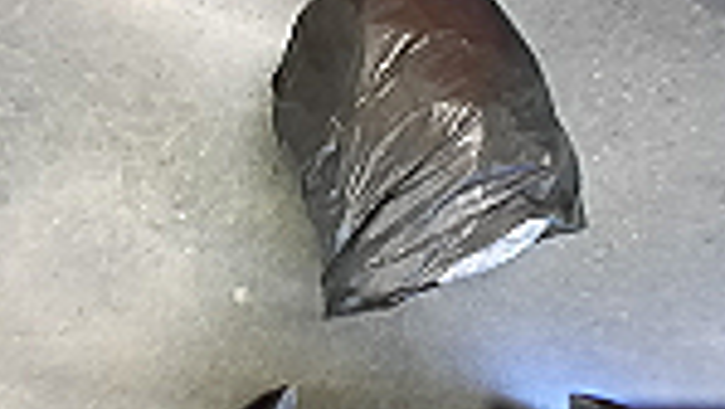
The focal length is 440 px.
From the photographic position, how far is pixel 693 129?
2.464 feet

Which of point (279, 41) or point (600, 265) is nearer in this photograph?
point (279, 41)

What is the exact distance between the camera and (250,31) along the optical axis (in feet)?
1.669

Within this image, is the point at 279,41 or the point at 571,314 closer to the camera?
the point at 279,41

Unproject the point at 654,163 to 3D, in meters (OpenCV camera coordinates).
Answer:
(0.474, -0.067, 0.726)

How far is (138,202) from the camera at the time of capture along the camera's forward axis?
1.580 feet

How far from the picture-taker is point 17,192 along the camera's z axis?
0.447m

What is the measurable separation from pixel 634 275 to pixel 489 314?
0.933ft

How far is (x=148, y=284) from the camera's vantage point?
49.1 centimetres

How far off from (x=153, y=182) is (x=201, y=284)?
0.420 feet

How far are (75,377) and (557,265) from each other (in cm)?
64.7

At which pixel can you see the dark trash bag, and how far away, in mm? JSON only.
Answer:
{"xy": [435, 129], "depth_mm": 340}

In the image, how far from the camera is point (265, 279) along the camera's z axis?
52.8 centimetres

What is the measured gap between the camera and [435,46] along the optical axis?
35.6cm

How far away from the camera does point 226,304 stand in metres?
0.517

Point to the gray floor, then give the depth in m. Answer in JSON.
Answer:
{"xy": [104, 226], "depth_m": 0.474}

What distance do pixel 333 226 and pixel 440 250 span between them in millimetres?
91

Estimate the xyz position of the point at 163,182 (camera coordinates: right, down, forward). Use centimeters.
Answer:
(-22.2, -2.4, 48.7)

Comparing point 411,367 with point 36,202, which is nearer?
point 36,202
